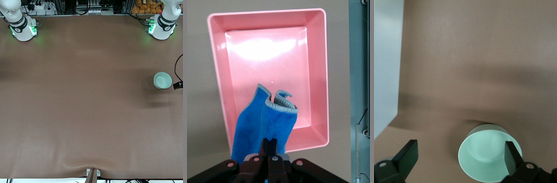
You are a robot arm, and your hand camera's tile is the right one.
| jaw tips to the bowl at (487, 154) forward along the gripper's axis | 15.6 centimeters |
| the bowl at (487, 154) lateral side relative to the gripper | right |
